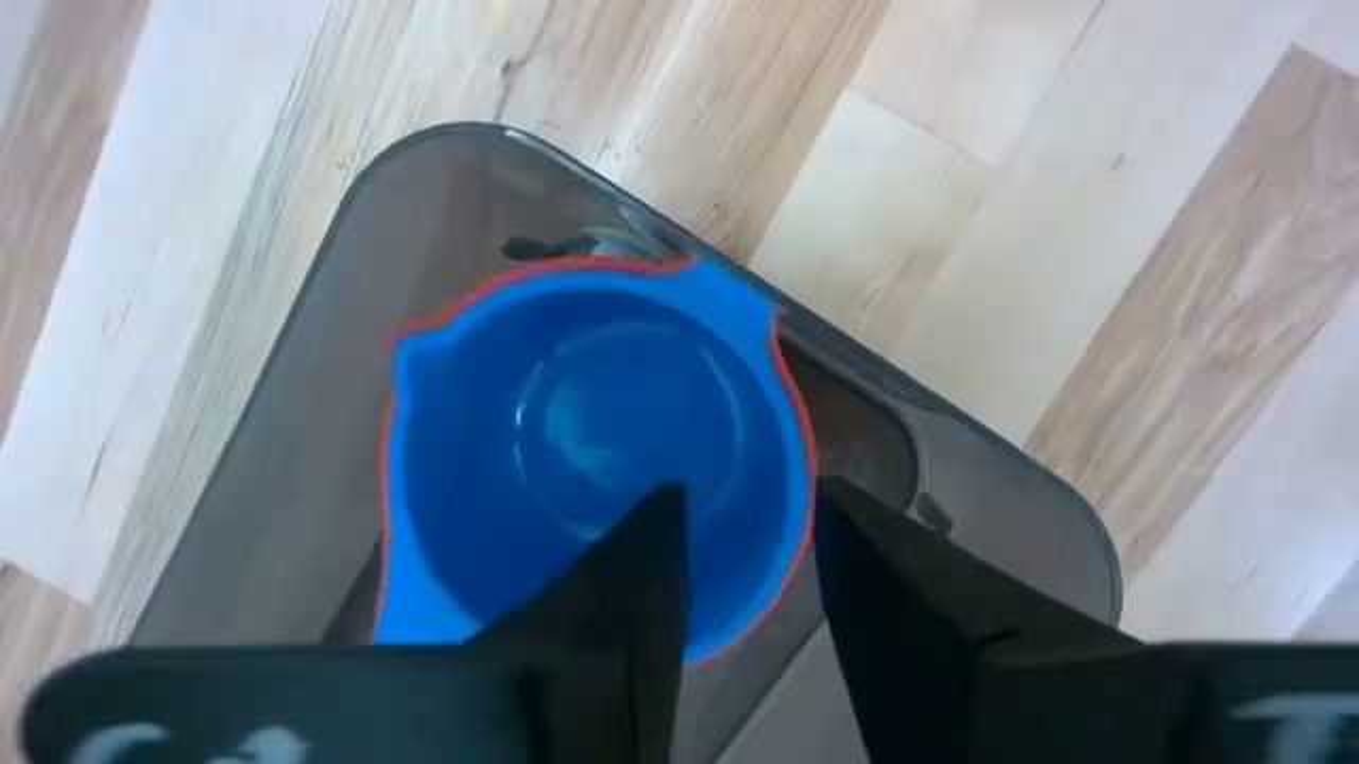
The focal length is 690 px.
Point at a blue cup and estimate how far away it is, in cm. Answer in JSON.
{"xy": [565, 459], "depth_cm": 17.9}
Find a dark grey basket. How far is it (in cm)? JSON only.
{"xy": [319, 338], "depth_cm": 19.6}
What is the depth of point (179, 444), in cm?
20.6
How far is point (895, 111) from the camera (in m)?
0.172
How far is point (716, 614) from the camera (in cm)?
13.2
